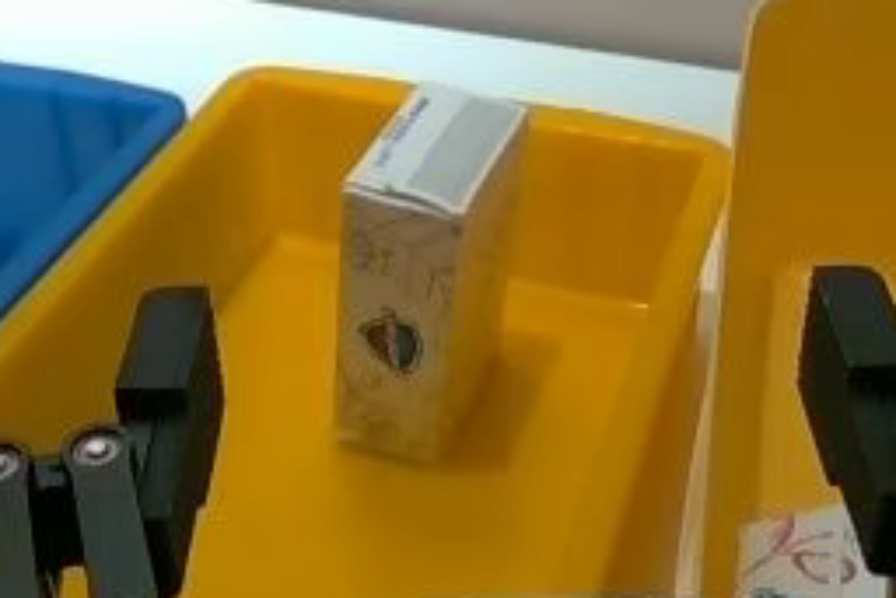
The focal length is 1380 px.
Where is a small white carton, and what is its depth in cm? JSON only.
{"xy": [432, 183], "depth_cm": 36.5}
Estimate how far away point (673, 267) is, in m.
0.407
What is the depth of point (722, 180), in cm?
43.8
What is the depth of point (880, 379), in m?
0.163
